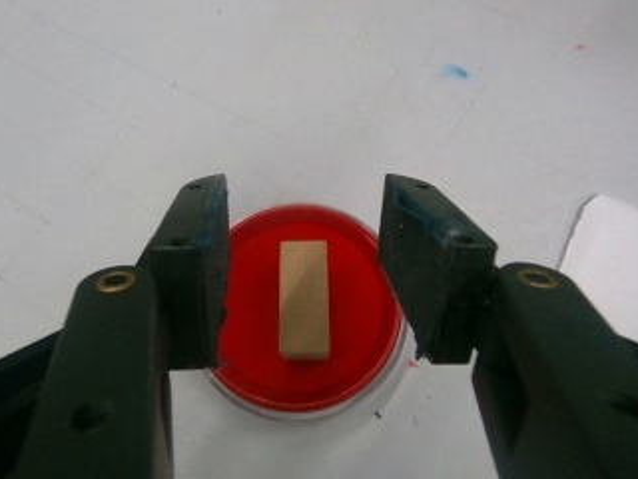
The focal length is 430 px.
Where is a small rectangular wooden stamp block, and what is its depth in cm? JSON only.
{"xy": [306, 298], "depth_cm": 13.2}
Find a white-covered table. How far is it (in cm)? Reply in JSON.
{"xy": [60, 120], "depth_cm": 21.4}
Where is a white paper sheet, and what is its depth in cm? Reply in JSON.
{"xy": [627, 248], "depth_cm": 16.5}
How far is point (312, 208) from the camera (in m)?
0.168
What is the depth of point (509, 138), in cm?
18.9
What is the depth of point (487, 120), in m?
0.194
